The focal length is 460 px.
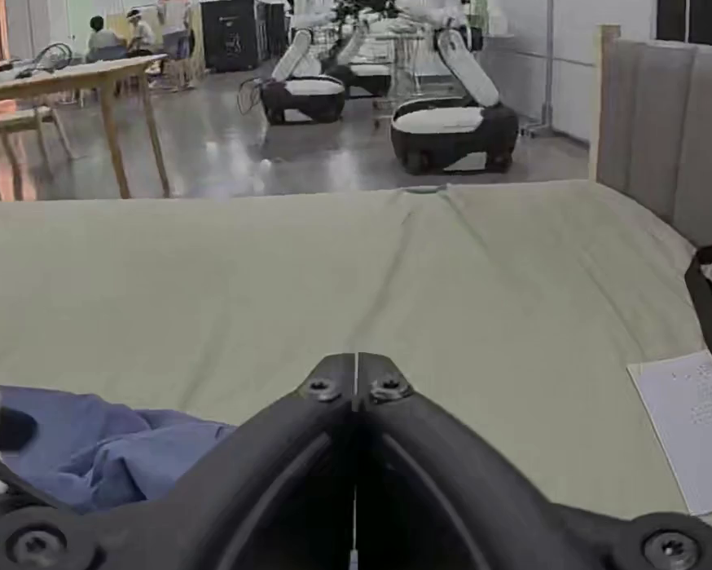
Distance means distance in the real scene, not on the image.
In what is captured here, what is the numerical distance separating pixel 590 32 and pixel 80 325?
2951 mm

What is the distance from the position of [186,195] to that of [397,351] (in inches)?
84.05

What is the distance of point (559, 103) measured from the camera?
9.219ft

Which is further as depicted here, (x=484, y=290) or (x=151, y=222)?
(x=151, y=222)

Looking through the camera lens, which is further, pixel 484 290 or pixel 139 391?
pixel 484 290

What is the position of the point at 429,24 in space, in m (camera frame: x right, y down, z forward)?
(0.379, -1.284, 2.030)

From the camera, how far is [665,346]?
493 millimetres

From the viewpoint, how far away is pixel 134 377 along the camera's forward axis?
51.4cm

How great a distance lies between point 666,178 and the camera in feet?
2.350

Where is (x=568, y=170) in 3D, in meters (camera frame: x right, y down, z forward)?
(1.207, -0.595, 2.378)

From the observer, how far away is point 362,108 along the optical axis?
4.131m

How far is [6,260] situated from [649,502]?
41.18 inches

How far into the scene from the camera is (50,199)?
2381 mm

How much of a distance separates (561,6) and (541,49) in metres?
0.397

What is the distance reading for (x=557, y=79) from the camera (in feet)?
9.000

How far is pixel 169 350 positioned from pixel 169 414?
123 mm

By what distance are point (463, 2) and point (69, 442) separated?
2.353m

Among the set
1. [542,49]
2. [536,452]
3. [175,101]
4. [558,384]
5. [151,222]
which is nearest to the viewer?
[536,452]

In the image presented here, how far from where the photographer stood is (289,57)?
3.389 metres

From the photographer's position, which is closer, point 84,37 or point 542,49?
point 542,49

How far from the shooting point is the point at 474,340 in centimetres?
56.0

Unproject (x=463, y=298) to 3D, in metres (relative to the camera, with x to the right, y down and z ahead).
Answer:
(0.149, 0.023, 0.640)

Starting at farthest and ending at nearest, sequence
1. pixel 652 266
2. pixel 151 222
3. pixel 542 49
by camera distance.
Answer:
pixel 542 49 > pixel 151 222 > pixel 652 266
